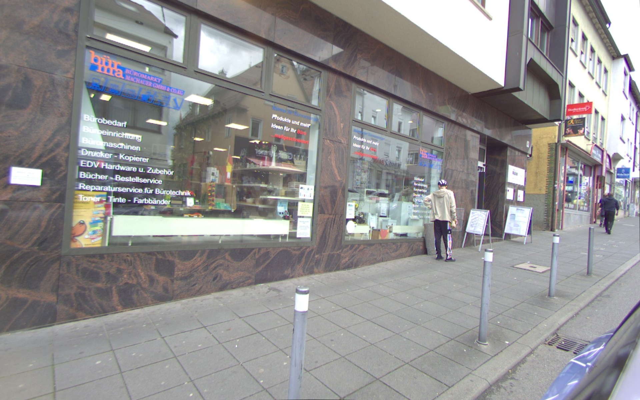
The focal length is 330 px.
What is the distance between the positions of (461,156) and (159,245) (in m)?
7.37

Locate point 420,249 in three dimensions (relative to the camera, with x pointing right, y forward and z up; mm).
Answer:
(2331, 7380, -1146)

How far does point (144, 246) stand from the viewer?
3.77 m

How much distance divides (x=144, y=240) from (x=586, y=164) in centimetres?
2236

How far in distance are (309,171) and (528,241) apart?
8.23 m

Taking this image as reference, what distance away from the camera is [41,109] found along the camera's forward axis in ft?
10.4

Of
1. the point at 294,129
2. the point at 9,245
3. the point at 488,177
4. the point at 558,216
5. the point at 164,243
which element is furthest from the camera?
the point at 558,216

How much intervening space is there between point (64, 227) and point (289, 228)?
311cm

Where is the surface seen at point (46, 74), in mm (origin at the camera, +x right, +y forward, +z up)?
(-2596, 3185, 1127)

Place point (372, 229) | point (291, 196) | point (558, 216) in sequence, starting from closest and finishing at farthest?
point (291, 196) < point (372, 229) < point (558, 216)

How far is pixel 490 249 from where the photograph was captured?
335 inches

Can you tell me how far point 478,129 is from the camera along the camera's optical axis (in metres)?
8.92

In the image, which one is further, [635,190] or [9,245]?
[635,190]

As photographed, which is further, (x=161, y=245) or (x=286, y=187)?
(x=286, y=187)

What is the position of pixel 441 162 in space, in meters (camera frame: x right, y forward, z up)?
(3.07, 8.07, 0.79)

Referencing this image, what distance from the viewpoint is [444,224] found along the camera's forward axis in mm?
7086

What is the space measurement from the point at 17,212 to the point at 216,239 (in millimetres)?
2207

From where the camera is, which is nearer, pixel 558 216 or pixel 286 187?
pixel 286 187

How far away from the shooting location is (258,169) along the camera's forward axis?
6664 mm

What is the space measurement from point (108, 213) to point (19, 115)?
1.24m

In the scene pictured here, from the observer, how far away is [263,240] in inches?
206

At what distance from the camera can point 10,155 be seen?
9.97 feet

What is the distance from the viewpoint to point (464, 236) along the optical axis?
341 inches
